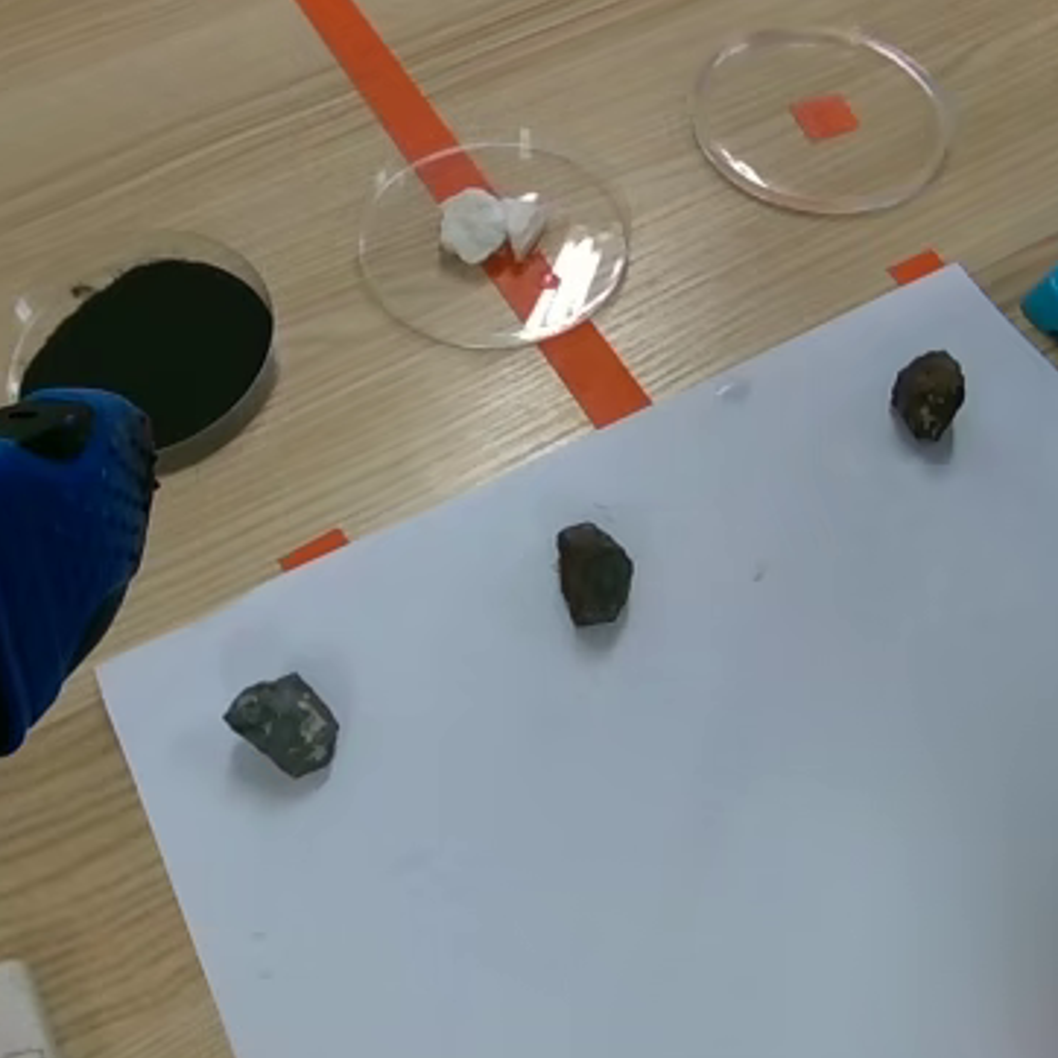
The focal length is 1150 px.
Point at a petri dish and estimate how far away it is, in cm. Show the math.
Position in the image: (816, 118)
Endpoints: (694, 121), (954, 121)
Span in pixels = 954 - 694 = 260 px
Physical span ≈ 9.4 cm
Distance from the camera = focal length × physical span / span in pixels = 1150 × 9.4 / 260 = 41.6 cm
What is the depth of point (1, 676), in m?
0.09
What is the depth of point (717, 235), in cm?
38.7
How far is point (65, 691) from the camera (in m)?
0.31
